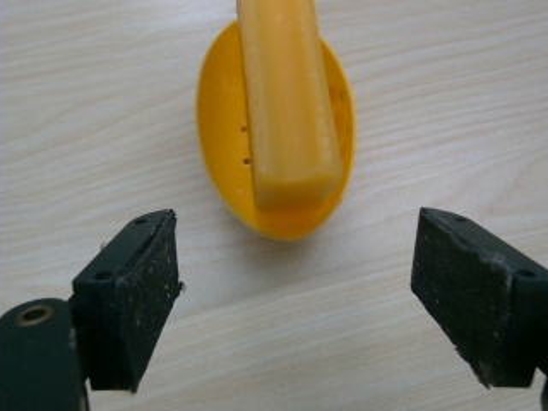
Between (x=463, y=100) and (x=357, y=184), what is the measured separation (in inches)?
3.92

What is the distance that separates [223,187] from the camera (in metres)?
0.173

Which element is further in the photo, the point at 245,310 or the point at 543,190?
the point at 543,190

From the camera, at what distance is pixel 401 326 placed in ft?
0.664

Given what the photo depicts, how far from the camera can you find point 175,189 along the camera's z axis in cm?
22.5

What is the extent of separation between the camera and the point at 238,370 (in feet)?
0.630

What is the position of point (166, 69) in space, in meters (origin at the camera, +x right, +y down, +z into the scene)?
(-0.074, -0.094, 0.256)

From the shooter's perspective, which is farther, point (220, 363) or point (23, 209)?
point (23, 209)

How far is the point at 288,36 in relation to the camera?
148 mm

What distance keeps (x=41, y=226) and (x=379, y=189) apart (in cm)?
20.3

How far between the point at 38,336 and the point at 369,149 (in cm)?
21.2

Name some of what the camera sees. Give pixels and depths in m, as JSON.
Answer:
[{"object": "yellow oval dish", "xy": [225, 144], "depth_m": 0.188}, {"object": "pale orange block", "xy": [281, 95], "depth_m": 0.143}]

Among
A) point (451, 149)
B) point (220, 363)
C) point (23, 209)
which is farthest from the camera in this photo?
point (451, 149)

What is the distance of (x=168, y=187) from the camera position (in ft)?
0.741

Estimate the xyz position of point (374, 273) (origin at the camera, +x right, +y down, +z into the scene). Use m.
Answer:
(0.057, 0.038, 0.212)

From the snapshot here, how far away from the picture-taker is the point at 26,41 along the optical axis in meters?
0.261

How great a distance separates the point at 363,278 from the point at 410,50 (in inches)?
6.63

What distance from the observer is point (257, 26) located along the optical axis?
0.493ft
